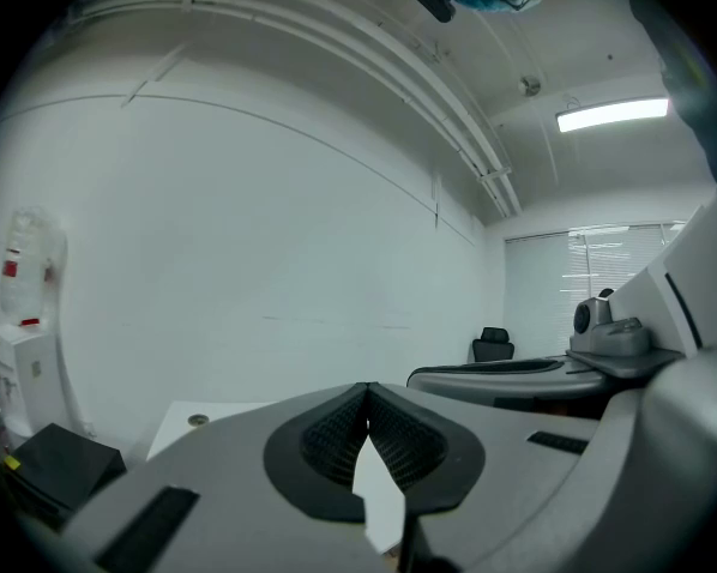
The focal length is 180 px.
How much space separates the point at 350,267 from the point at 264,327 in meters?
0.56

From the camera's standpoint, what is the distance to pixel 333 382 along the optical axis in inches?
37.20

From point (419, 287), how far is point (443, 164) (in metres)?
1.59

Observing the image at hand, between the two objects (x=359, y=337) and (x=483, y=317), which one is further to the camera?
(x=483, y=317)

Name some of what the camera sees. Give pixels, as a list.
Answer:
- black cabinet [55, 464]
- water dispenser [23, 333]
- disc [199, 418]

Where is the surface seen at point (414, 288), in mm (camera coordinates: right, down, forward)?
(426, 12, 1343)

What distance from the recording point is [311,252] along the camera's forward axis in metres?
0.92

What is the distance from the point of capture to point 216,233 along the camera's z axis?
2.216 feet

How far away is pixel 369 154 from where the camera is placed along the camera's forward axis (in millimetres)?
1176

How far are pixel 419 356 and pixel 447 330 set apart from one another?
468 mm

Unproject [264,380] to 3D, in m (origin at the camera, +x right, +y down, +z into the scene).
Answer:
(-0.454, 0.446, 0.752)

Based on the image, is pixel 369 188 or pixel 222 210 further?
pixel 369 188

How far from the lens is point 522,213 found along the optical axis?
187.9cm

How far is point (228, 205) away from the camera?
700mm

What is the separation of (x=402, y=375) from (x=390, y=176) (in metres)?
1.52

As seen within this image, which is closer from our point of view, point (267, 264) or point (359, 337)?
point (267, 264)

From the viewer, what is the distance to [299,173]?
0.89 meters

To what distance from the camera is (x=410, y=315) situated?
4.296 feet
